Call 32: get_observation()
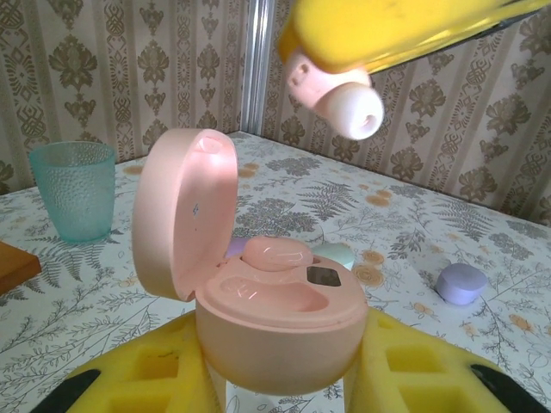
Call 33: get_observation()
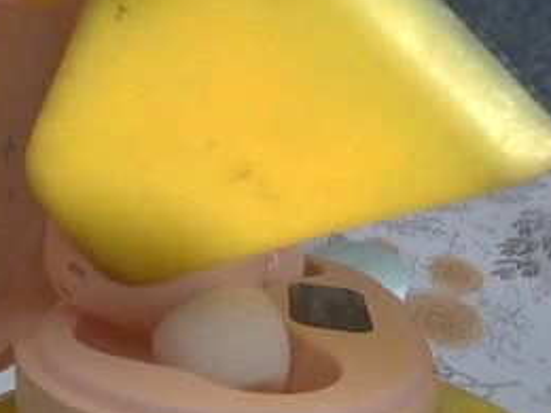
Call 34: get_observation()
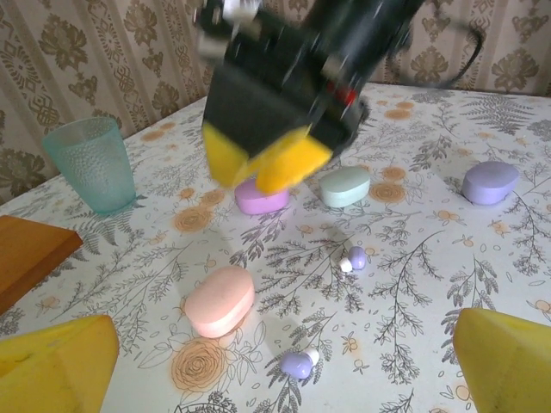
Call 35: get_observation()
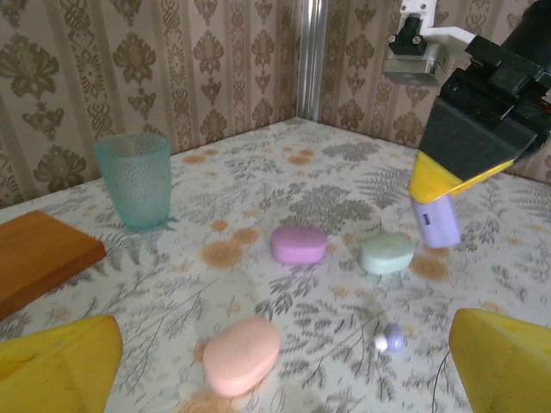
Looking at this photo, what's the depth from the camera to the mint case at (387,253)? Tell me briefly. Approximately 13.1 in.
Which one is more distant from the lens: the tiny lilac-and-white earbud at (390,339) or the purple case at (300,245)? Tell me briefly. I'd go with the purple case.
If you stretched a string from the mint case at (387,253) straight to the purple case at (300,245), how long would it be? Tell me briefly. Close to 3.4 in.
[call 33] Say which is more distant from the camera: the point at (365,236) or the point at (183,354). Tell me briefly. The point at (365,236), by depth.
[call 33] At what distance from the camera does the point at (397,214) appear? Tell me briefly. About 2.3 in.
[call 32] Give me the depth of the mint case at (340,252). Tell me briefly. 14.7 in from the camera.
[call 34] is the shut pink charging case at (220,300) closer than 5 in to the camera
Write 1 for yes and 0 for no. 0
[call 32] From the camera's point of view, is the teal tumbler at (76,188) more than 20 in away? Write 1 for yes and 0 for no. 0
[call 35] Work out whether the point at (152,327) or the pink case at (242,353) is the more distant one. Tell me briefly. That would be the point at (152,327).
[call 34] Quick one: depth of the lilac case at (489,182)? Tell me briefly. Its depth is about 13.0 in.
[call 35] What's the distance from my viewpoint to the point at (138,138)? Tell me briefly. Its depth is about 15.5 in.
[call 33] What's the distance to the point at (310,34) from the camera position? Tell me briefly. It's roughly 2.0 in from the lens.
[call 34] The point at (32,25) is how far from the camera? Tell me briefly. Roughly 17.5 in.
